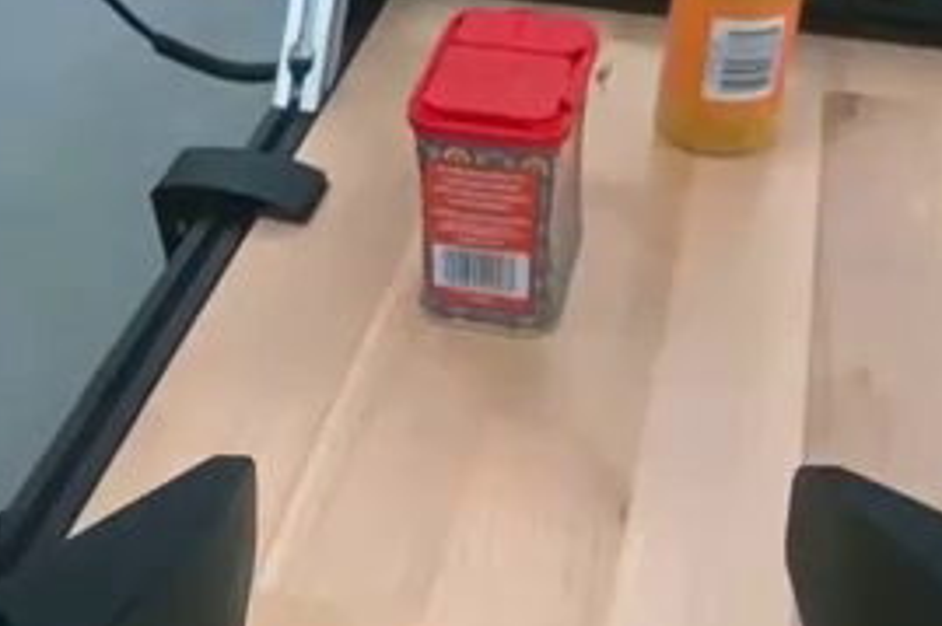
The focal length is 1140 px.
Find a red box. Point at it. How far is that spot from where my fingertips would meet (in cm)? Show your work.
Where the fingertips would meet: at (551, 500), depth ≈ 10.9 cm
Red box: at (499, 106), depth ≈ 32.1 cm
Ahead = object depth - fingertip depth = 32.1 - 10.9 = 21.2 cm
Right of the fingertips ≈ 0.6 cm
Down from the fingertips ≈ -7.5 cm
Straight-line distance = sqrt(ahead^2 + right^2 + down^2) = sqrt(21.2^2 + 0.6^2 + (-7.5)^2) = 22.5 cm
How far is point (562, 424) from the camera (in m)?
0.34
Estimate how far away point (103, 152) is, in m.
1.80
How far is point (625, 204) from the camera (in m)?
0.42
